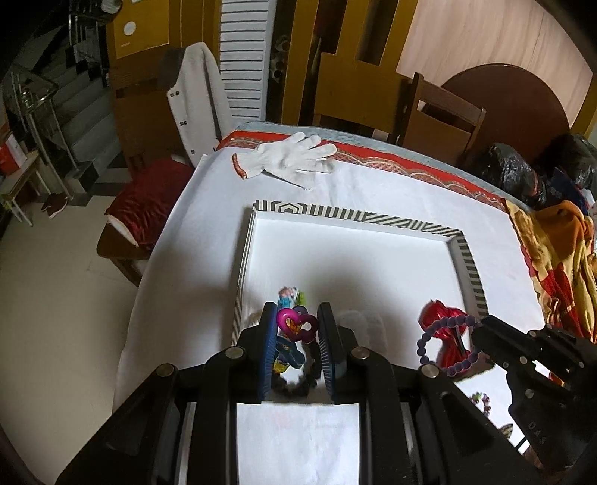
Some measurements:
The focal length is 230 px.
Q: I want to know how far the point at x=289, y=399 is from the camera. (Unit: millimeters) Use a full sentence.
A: In this image, the depth of the point at x=289, y=399 is roughly 194 millimeters.
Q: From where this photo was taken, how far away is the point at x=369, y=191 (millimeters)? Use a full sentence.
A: The distance between the camera and the point at x=369, y=191 comes out to 374 millimeters.
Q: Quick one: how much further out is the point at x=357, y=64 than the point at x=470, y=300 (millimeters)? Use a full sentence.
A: Seen from the camera, the point at x=357, y=64 lies further off than the point at x=470, y=300 by about 347 millimeters.
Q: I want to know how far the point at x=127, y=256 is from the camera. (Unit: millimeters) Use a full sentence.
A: The camera sees the point at x=127, y=256 at a depth of 607 millimeters.
